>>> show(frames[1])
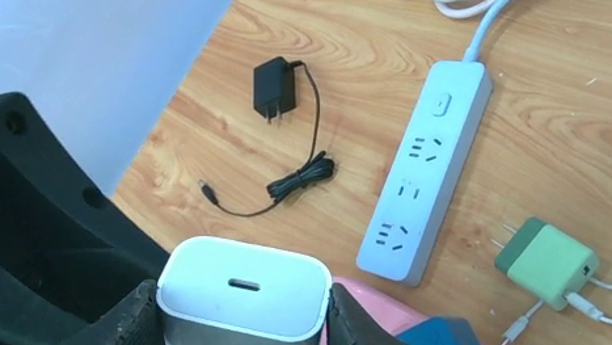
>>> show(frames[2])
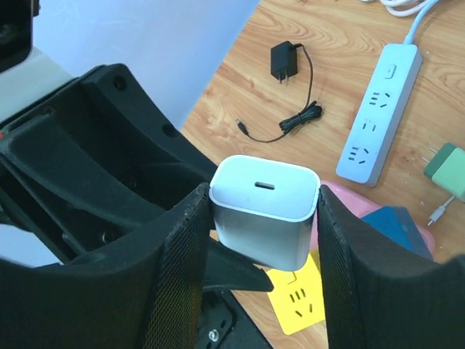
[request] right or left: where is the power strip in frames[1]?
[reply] Right
